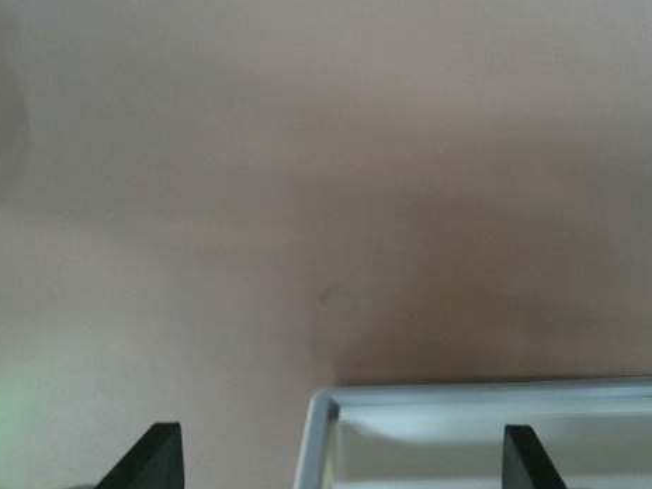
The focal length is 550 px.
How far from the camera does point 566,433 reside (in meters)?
0.367

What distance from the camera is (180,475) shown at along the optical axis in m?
0.155

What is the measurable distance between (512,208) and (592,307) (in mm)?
92

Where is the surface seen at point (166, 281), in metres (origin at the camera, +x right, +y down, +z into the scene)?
(-0.107, 0.025, 0.380)

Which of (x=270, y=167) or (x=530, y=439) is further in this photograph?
(x=270, y=167)

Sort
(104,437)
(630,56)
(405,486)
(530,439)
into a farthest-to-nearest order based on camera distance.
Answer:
(104,437)
(405,486)
(630,56)
(530,439)

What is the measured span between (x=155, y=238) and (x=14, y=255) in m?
0.102

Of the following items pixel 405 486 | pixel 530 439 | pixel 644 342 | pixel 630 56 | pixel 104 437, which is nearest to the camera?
pixel 530 439

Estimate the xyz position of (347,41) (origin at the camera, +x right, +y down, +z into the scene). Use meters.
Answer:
(0.012, -0.110, 0.295)

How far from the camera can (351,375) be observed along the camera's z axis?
15.62 inches

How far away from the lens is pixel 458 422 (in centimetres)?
37.4

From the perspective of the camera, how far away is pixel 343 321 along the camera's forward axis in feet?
1.232

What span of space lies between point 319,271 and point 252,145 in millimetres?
92

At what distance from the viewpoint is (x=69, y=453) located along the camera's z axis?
47.0 cm

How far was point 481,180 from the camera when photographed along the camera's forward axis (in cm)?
31.9

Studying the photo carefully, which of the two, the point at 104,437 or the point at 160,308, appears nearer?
the point at 160,308

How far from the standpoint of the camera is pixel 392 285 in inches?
14.11

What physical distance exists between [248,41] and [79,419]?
12.94 inches

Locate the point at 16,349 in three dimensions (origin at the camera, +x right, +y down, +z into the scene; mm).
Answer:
(-229, 78, 424)

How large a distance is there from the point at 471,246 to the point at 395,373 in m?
0.114

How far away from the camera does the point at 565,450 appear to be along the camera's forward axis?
1.222 ft

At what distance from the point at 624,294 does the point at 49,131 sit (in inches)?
14.73

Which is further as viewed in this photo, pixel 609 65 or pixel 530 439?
pixel 609 65
